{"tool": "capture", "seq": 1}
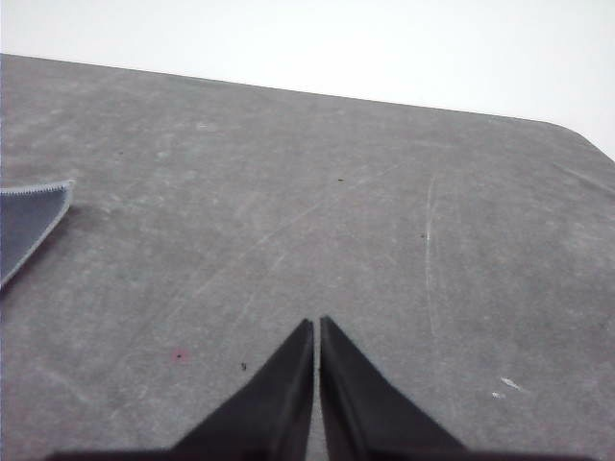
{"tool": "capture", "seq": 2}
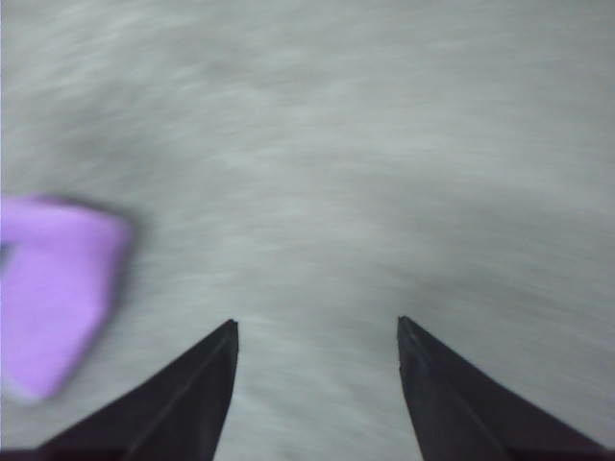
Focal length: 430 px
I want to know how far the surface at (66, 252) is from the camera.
I'd estimate 321mm.
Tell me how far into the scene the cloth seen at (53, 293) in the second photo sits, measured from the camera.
Estimated at 319mm.
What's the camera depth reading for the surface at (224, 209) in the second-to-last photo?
381mm, roughly.
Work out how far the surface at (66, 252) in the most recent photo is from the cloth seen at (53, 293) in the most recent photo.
About 31mm apart.
